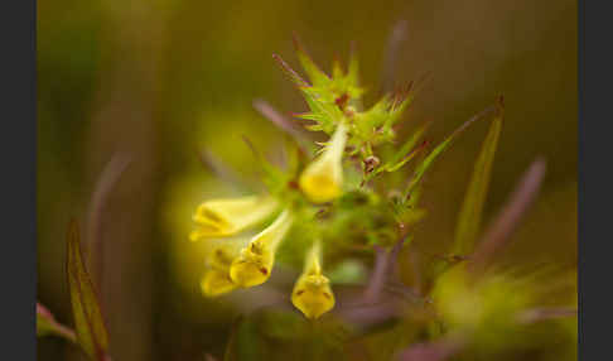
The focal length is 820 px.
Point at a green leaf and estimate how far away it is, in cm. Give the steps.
Pixel: (477, 192)
Endpoints: (459, 254), (501, 111)
Size in pixels = sqrt((501 - 459)^2 + (254 - 111)^2) = 149 px
Actual size ≈ 2.3 cm
Distance from the camera = focal length * actual size / size in pixels = 820 * 2.3 / 149 = 12.7 cm
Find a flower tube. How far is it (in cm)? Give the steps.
Pixel: (231, 216)
Endpoints: (189, 235), (276, 202)
Size in pixels = sqrt((276 - 189)^2 + (235 - 202)^2) = 93 px
Actual size ≈ 1.4 cm
Distance from the camera = focal length * actual size / size in pixels = 820 * 1.4 / 93 = 12.3 cm
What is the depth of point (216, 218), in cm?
12.5
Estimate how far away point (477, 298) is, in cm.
15.3
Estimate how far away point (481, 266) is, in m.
0.15
